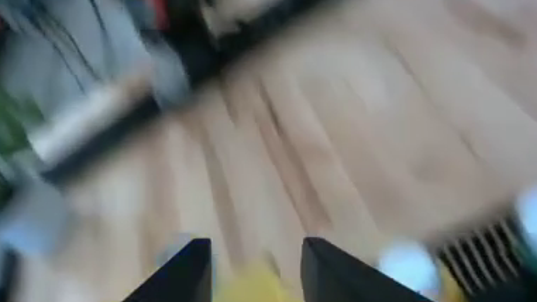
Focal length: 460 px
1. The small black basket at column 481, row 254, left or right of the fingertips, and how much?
Right by 14.6 cm
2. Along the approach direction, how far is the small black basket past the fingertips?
14.1 cm
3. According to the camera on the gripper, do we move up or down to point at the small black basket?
Down
